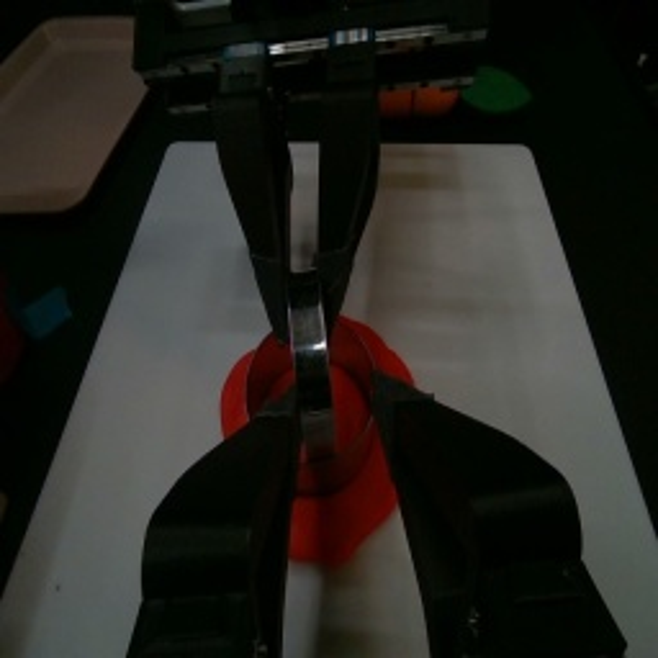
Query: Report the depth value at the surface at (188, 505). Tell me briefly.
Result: Approximately 7.6cm.
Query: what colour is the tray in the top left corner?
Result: beige, a bit pinkish
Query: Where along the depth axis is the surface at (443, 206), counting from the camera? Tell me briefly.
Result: About 25.3cm from the camera.
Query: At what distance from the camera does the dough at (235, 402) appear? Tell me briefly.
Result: Depth: 18.4cm.
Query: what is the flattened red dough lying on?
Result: a white board
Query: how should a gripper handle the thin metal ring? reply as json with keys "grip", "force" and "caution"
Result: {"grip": "pinch the thin wall of the ring between the fingertips", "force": "firm enough not to slip, but gentle enough not to bend it", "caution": "keep it level and watch for thin edges"}
